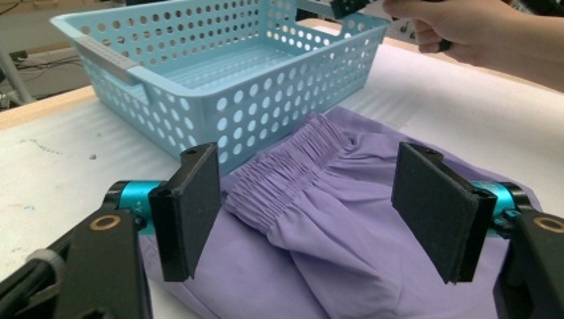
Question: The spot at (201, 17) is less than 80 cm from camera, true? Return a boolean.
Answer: True

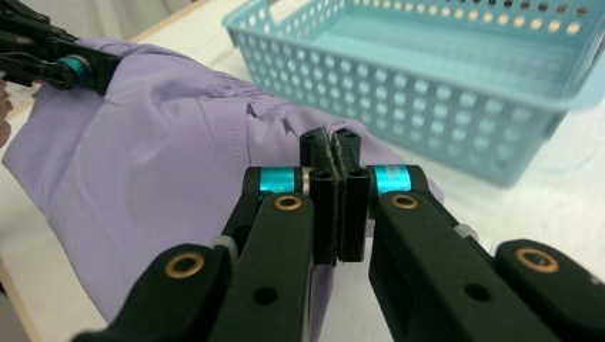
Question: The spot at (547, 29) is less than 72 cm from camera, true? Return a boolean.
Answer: True

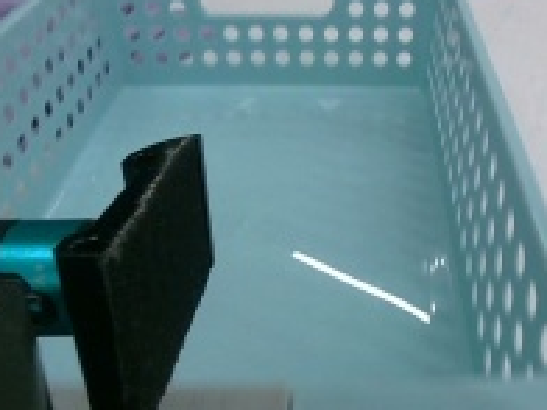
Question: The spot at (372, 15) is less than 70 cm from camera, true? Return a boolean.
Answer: True

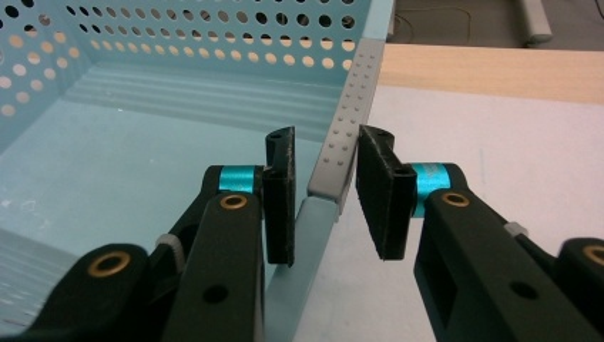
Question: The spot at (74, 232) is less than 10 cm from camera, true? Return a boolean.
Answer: False

